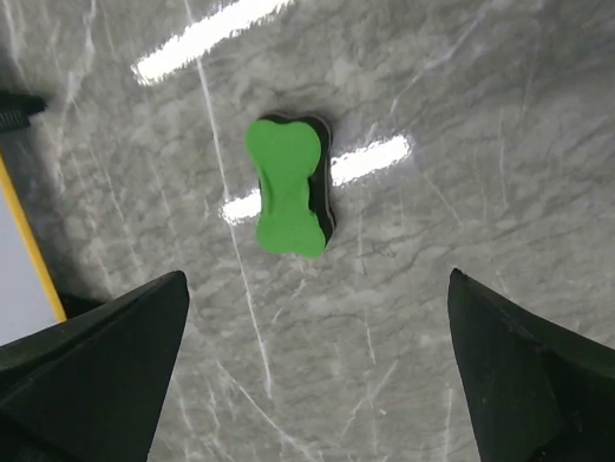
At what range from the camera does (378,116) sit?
0.701 feet

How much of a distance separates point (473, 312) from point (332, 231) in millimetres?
132

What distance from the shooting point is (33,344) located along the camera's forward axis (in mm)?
92

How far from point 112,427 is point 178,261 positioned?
199 millimetres

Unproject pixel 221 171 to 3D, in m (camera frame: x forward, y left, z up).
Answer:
(0.254, 0.046, 0.032)

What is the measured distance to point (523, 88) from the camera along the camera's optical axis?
19.0cm

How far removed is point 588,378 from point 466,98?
0.516 ft

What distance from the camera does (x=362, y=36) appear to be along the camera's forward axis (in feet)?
0.648

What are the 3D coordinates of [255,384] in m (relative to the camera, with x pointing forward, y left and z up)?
(0.343, 0.038, -0.112)

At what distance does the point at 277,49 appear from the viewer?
21.0 centimetres

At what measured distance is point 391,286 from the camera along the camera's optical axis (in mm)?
263

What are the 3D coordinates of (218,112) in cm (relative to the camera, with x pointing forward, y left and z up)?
(23.5, 4.4, 5.9)

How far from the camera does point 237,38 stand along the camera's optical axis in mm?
213

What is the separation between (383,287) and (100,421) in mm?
188

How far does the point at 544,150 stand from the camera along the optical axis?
0.660ft

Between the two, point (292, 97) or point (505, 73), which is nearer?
point (505, 73)

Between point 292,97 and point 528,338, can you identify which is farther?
point 292,97

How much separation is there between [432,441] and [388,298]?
0.130m

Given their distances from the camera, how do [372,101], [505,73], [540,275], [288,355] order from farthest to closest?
[288,355], [540,275], [372,101], [505,73]

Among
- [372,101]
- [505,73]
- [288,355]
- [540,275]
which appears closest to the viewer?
[505,73]

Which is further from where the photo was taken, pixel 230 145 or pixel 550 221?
pixel 230 145

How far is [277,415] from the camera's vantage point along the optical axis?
355 mm

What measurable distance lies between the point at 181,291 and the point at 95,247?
19.1 centimetres
